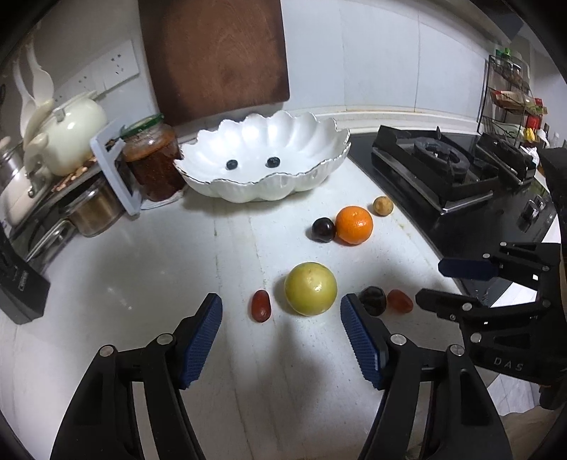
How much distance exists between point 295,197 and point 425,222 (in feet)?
0.630

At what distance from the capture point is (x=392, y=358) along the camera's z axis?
0.067m

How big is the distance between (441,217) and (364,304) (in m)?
0.197

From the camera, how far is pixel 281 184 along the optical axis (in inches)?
9.57

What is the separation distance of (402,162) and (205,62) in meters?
0.400

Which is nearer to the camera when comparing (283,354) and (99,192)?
(283,354)

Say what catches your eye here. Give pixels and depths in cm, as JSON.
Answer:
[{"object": "yellow-green fruit", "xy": [311, 288], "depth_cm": 17.1}, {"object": "scalloped bowl", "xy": [301, 179], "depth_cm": 24.9}]

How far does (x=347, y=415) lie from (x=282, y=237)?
0.674ft

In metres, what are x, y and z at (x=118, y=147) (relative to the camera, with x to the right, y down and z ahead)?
(-0.283, -0.163, 0.275)

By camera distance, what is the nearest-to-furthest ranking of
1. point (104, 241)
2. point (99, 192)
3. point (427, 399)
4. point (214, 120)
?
point (427, 399) → point (99, 192) → point (104, 241) → point (214, 120)

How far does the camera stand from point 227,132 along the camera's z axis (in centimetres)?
40.0

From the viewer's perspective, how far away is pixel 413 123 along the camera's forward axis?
0.497 meters

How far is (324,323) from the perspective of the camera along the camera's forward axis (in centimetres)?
18.9

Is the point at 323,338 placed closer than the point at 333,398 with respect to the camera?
No

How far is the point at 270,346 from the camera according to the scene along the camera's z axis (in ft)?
0.589

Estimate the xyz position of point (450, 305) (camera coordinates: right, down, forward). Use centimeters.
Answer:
(11.4, 4.3, 10.8)

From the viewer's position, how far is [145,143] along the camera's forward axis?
0.269 meters

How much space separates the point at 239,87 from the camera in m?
0.345
